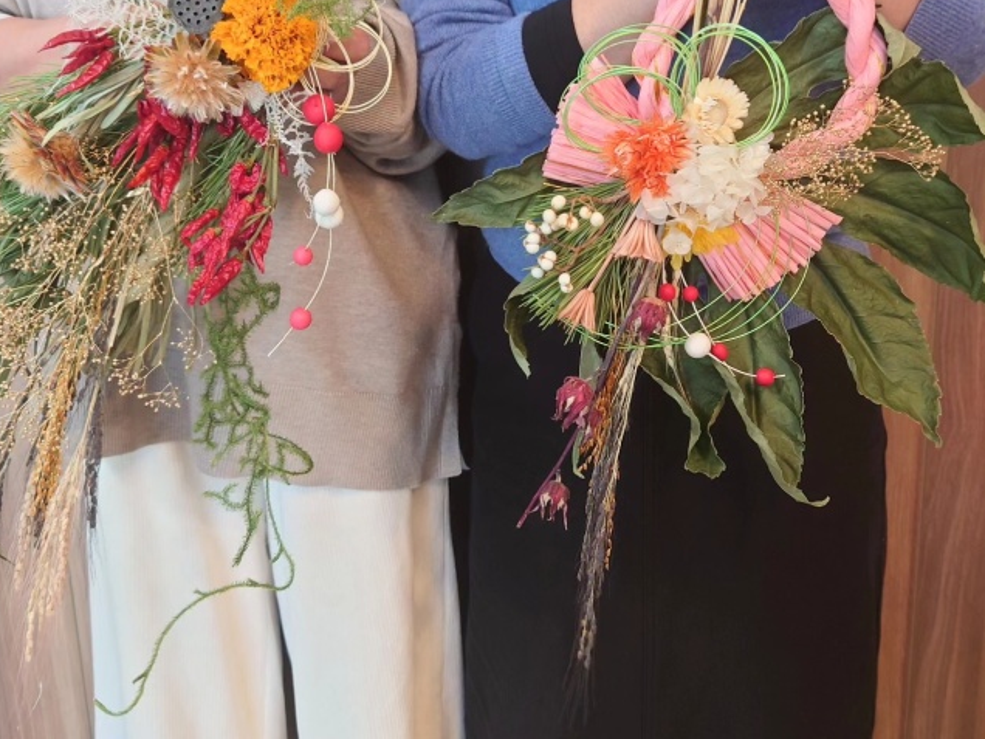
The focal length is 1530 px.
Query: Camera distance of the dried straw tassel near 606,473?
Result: Roughly 1.23 m
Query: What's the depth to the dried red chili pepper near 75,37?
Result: Roughly 1.18 m
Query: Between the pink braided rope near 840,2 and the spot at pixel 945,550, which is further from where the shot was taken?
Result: The spot at pixel 945,550
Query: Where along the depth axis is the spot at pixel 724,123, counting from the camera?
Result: Roughly 1.15 m
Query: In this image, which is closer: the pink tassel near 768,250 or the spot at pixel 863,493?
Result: The pink tassel near 768,250
